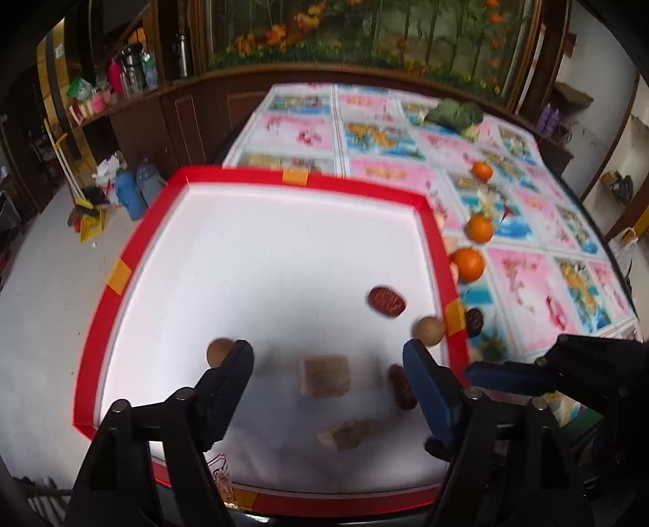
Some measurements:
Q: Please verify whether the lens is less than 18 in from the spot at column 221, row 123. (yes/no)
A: no
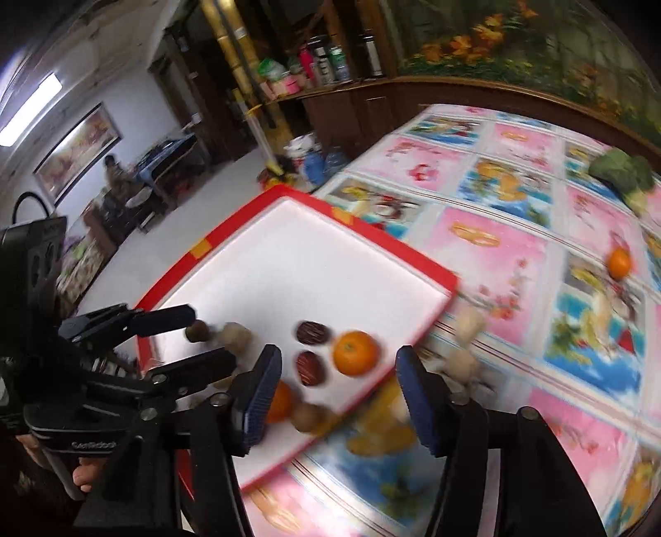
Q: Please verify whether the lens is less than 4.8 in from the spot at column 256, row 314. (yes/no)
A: no
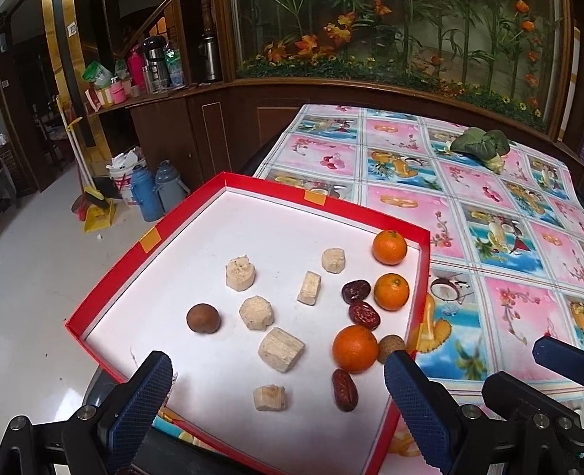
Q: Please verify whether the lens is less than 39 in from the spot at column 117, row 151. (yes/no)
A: no
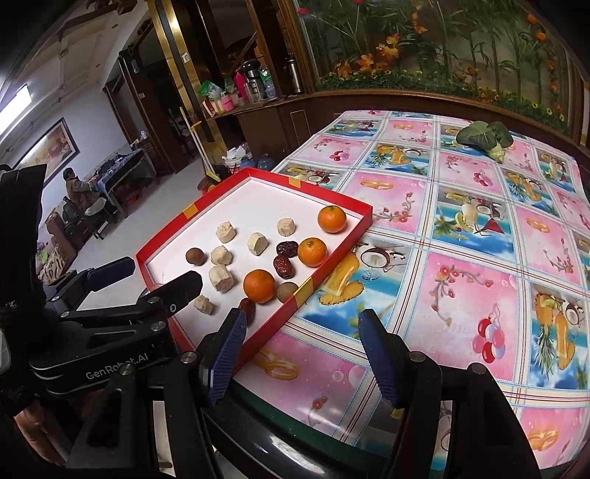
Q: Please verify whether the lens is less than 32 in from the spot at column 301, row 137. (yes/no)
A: no
